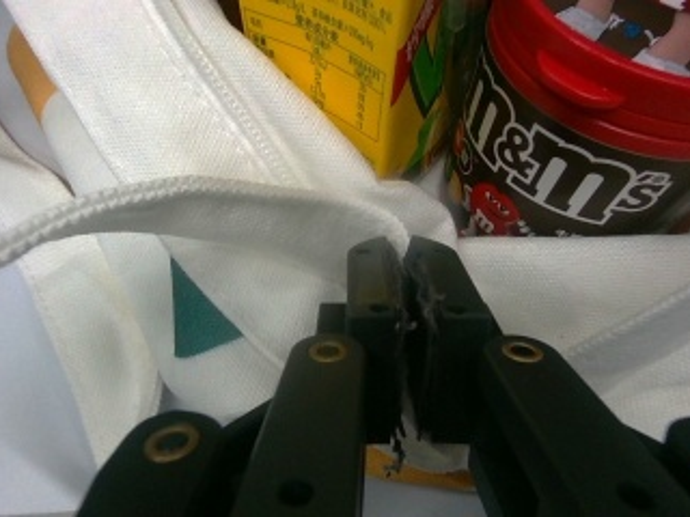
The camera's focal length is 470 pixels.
* **the bag @ (251, 203) camera distance:** 0.079 m
* **lens-to-carton @ (337, 65) distance:** 0.105 m
* **the spot at (95, 270) depth:** 0.121 m
* **real distance the carton @ (337, 65) to the tub @ (594, 130):** 0.055 m
* **the tub @ (594, 130) distance from lens:** 0.089 m
